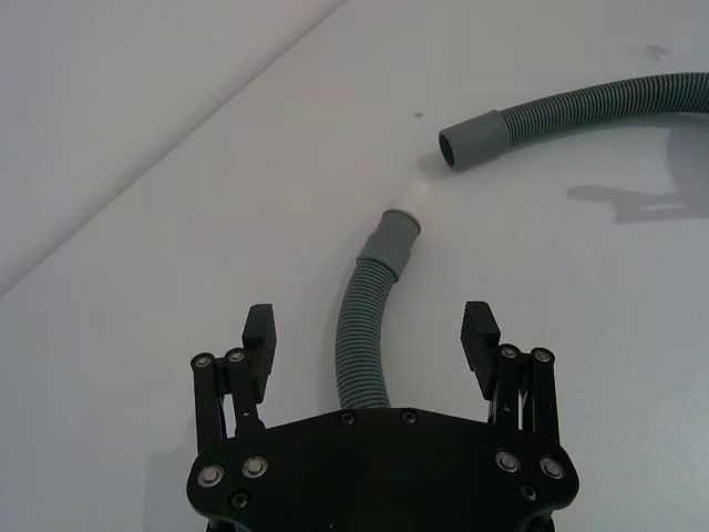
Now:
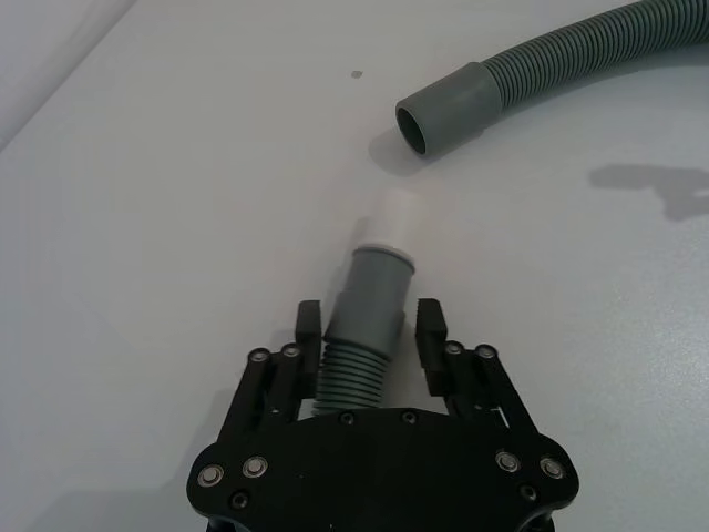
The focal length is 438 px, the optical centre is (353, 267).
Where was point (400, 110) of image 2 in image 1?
[441, 136]
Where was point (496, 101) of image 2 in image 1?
[506, 136]
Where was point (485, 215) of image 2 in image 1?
[488, 206]
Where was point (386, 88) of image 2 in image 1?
[437, 125]
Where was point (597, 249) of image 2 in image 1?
[561, 234]
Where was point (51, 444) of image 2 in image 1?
[211, 291]
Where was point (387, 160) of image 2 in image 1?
[429, 167]
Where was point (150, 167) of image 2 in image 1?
[281, 157]
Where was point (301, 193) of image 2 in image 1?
[371, 181]
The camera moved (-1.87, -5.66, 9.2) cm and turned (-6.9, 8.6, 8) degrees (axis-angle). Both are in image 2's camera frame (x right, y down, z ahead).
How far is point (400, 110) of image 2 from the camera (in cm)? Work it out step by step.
Same point in image 1: (441, 136)
Lens distortion: small
Corrected for the turn = (441, 136) rotated by (6.9, -8.6, -8) degrees = (353, 72)
Shift in x = 353 - 400 = -47 px
Pixels from centre = 353 - 353 = 0 px
Depth = (focal length * move right - pixels from centre * move ahead) / shift = (438 * (-1.87) - 0 * 9.2) / (-47) = (-819.06 - 0) / (-47) = -819.06 / (-47) = 17.4 cm
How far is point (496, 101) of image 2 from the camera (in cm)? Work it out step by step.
Same point in image 1: (506, 136)
Lens distortion: small
Corrected for the turn = (506, 136) rotated by (6.9, -8.6, -8) degrees = (418, 66)
Shift in x = 418 - 496 = -78 px
Pixels from centre = 418 - 353 = 65 px
Depth = (focal length * move right - pixels from centre * move ahead) / shift = (438 * (-1.87) - 65 * 9.2) / (-78) = (-819.06 - 598) / (-78) = -1417.06 / (-78) = 18.2 cm
